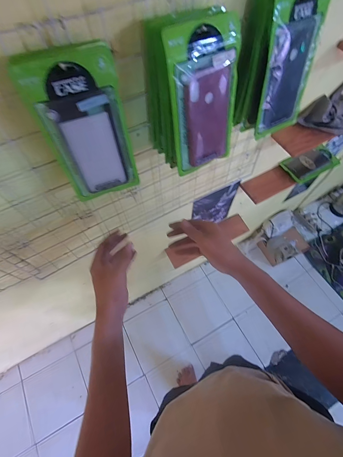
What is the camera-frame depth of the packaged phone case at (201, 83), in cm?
35.7
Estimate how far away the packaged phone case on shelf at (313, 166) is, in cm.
89.0
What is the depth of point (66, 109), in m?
0.33
